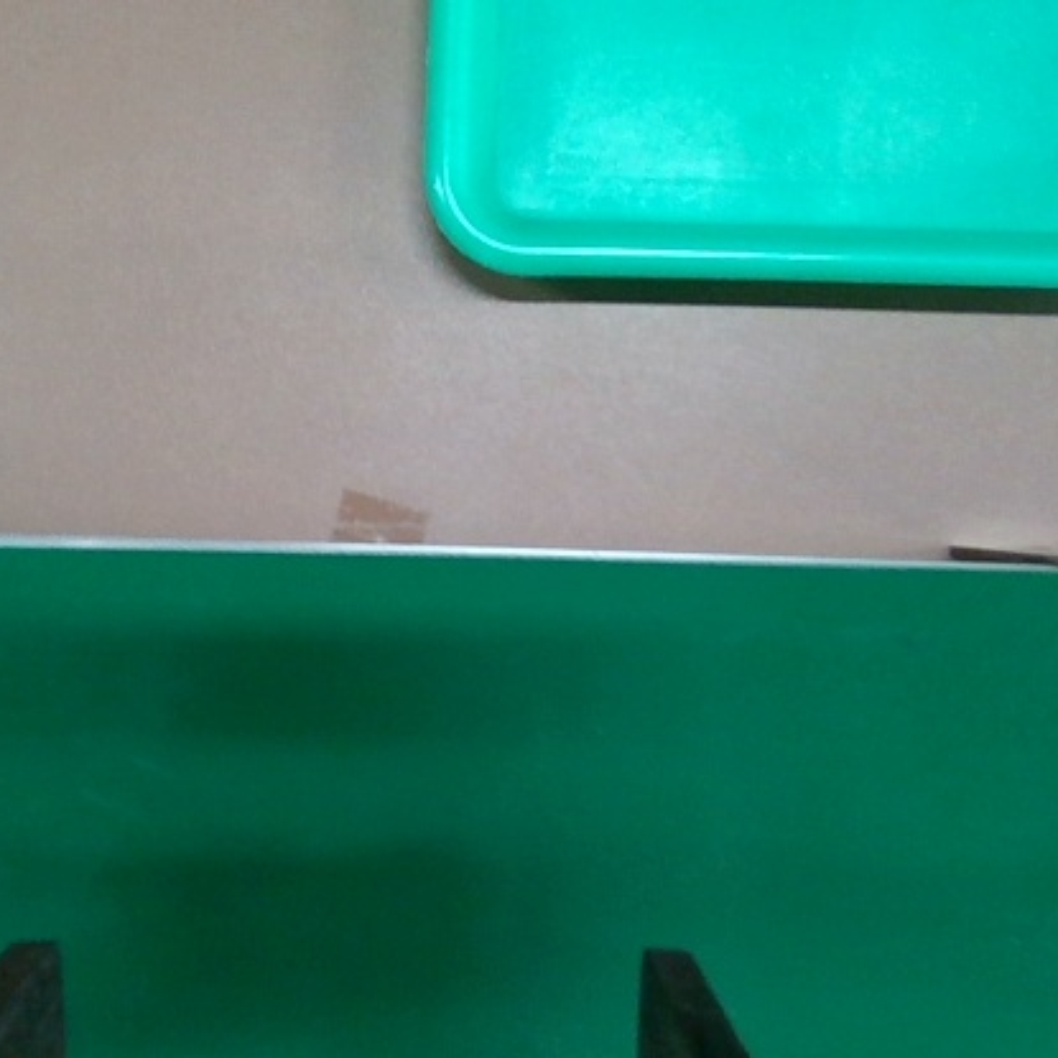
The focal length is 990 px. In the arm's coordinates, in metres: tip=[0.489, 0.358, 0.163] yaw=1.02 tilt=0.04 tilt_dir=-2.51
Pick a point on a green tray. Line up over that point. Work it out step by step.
Green tray: pixel (342, 814)
Where the gripper would land: (395, 803)
Error right in the image ≈ -0.015 m
Error up in the image ≈ -0.003 m
Image right, in the arm's axes = (cos(yaw), sin(yaw)) = (cos(1.02), sin(1.02)) = (0.523, 0.852)
Image up, in the arm's axes = (-sin(yaw), cos(yaw)) = (-0.852, 0.523)
Move = error right × image right + error up × image up = -0.015 × (0.523, 0.852) + (-0.003) × (-0.852, 0.523) = (-0.005, -0.014) m
Target = tip + move = (0.489, 0.358) + (-0.005, -0.014) = (0.484, 0.344) m
Distance to move = √((-0.005)² + (-0.014)²) = 0.015 m
Lined up before moving (within 0.02 m)? 0.015 < 0.02, so yes
